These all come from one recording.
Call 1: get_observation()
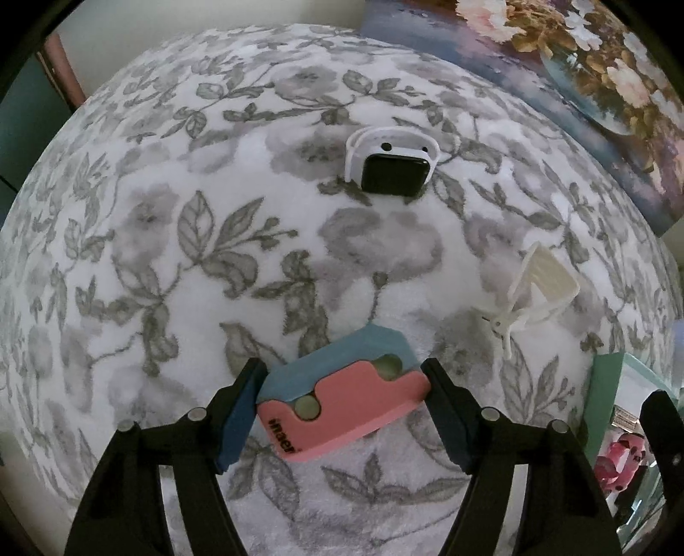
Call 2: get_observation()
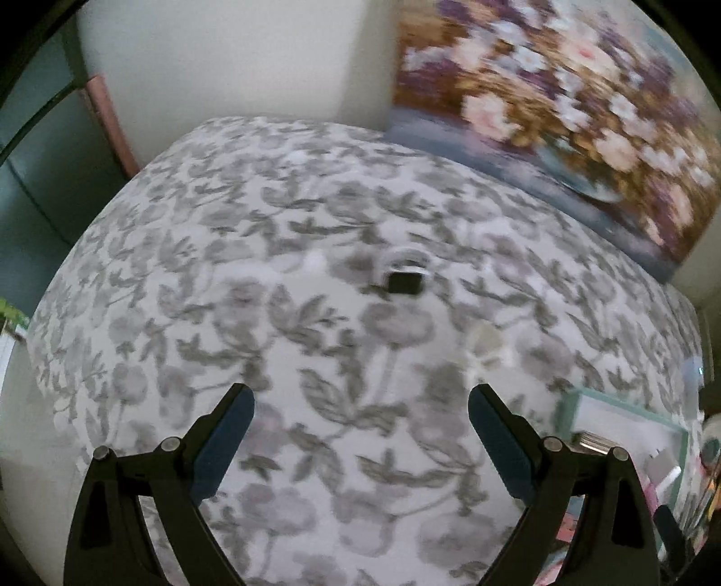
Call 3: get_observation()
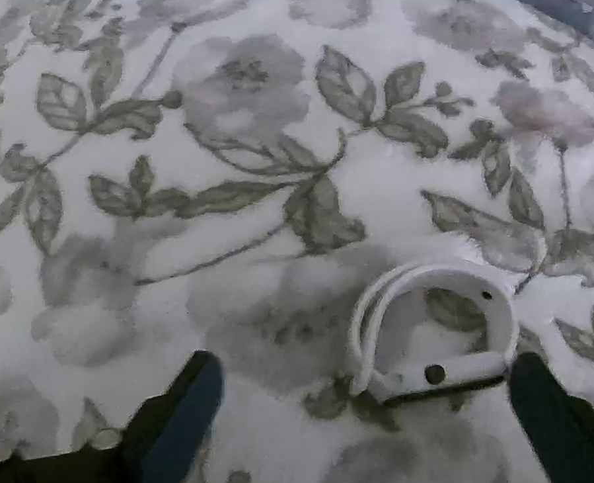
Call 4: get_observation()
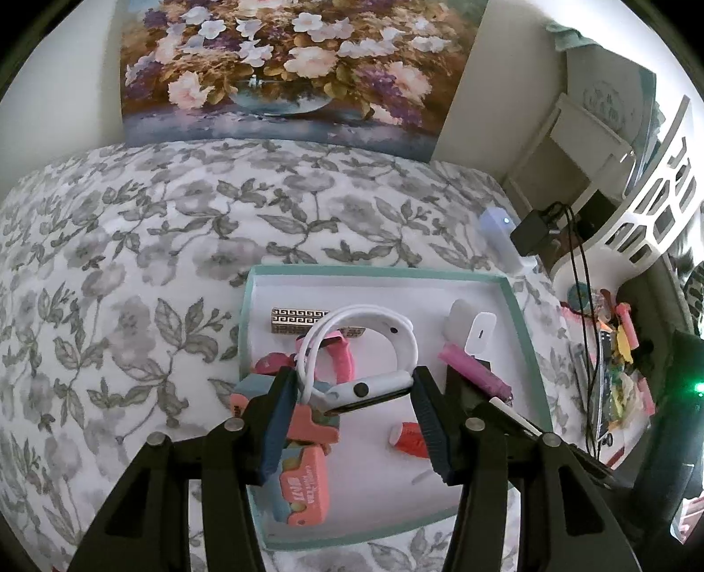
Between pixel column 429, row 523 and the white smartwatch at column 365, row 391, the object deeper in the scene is pixel column 429, row 523.
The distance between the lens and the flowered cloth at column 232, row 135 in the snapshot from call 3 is 166 millimetres.
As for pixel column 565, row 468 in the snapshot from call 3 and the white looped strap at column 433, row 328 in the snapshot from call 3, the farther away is the white looped strap at column 433, row 328 in the snapshot from call 3.
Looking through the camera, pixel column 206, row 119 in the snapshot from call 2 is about 533 millimetres away.
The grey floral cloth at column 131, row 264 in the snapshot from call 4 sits 226 millimetres from the camera.
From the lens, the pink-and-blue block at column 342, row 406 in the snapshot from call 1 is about 92 millimetres away.
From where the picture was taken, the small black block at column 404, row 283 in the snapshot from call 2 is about 252 millimetres away.
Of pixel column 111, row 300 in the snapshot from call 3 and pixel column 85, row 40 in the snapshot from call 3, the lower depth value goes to pixel column 111, row 300 in the snapshot from call 3.
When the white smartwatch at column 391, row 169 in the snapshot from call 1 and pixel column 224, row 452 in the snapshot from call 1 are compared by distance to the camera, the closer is pixel column 224, row 452 in the snapshot from call 1.
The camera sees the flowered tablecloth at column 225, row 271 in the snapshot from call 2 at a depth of 278 millimetres.
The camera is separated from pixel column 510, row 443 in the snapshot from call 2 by 72 millimetres.
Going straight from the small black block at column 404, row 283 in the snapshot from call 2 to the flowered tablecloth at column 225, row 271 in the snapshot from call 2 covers 192 millimetres.
